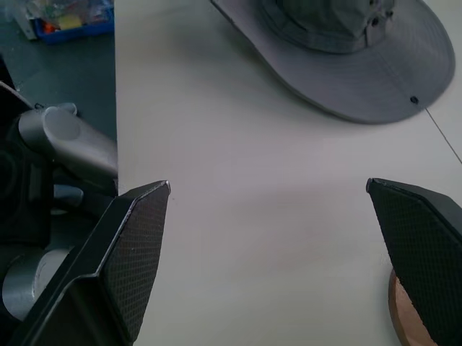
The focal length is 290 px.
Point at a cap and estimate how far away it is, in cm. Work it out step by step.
Position in the image: (346, 43)
Edge pixels: (271, 27), (385, 27)
Size in the image = 385 - 271 = 114 px
True size: about 10.9 cm
Depth = focal length * true size / size in the image = 290 * 10.9 / 114 = 27.7 cm
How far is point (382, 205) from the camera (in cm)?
9.3
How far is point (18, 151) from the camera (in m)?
0.40
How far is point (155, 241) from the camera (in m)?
0.08
